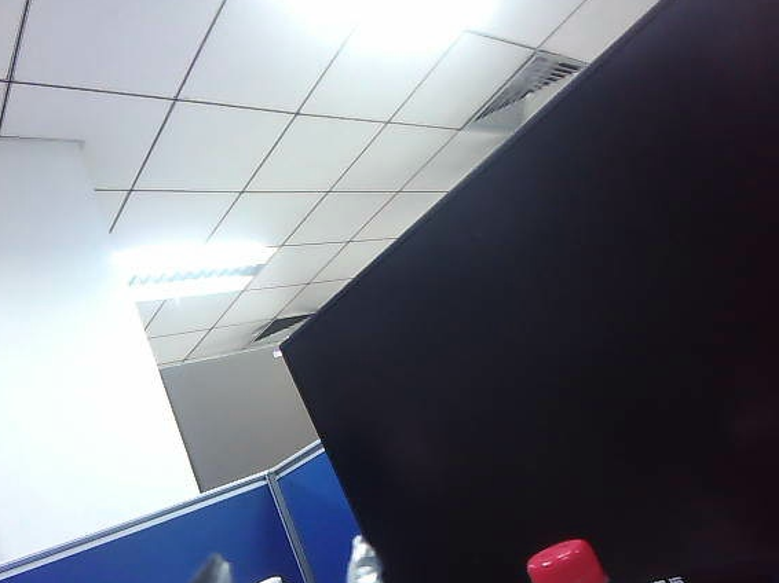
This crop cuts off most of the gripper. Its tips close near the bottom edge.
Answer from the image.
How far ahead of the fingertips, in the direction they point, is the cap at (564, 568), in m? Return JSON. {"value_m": 0.097}
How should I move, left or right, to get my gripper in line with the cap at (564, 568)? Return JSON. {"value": "right"}
